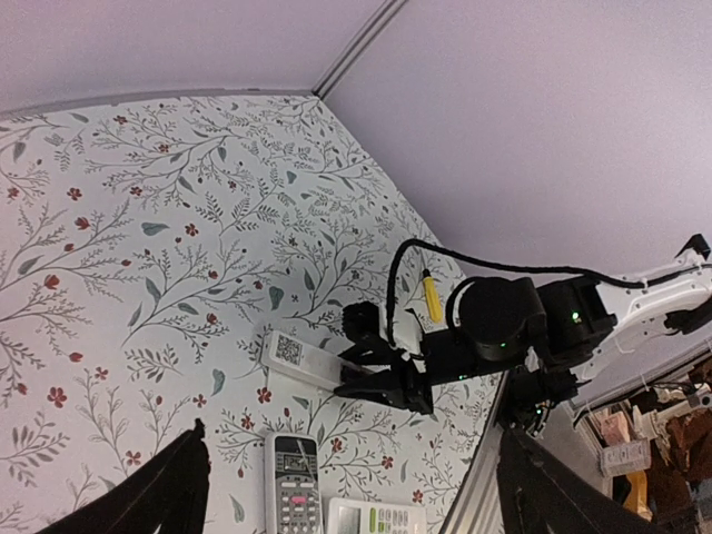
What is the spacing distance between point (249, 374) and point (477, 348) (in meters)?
0.219

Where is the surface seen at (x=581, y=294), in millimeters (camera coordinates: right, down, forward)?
(225, 32, 326)

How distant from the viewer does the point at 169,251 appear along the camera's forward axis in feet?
1.221

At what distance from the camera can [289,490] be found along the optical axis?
0.297 m

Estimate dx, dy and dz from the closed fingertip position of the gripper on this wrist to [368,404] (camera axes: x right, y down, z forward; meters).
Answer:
(0.019, 0.118, 0.339)

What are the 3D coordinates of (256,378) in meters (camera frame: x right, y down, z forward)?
(-0.096, 0.117, 0.361)

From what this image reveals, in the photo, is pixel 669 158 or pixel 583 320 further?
pixel 669 158

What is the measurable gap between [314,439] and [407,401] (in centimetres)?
10.1

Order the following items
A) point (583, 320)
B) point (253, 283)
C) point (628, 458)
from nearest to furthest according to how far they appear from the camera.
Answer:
point (583, 320) < point (253, 283) < point (628, 458)

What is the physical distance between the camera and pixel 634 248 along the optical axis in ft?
2.059

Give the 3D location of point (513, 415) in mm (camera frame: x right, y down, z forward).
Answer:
(288, 274, 600)

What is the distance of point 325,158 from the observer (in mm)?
674

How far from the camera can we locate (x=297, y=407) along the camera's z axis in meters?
0.372

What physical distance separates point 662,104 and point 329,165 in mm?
663

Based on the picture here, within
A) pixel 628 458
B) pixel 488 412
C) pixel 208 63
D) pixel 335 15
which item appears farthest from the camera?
pixel 628 458

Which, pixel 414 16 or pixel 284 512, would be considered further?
pixel 414 16

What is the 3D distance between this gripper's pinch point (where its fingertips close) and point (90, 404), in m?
0.268

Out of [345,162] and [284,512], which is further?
[345,162]

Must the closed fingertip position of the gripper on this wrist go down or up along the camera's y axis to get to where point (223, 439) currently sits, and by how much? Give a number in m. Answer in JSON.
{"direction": "down", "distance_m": 0.108}

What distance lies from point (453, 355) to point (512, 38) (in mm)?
637

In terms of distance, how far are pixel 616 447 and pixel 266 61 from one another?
4.009 ft

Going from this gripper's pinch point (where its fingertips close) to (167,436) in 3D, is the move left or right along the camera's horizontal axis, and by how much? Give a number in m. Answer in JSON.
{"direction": "left", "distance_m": 0.157}

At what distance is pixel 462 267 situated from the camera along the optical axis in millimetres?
803

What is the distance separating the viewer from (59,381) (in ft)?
0.771

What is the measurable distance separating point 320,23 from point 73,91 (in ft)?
1.518

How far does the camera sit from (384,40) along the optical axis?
0.753 meters

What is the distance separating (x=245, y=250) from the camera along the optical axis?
0.444 m
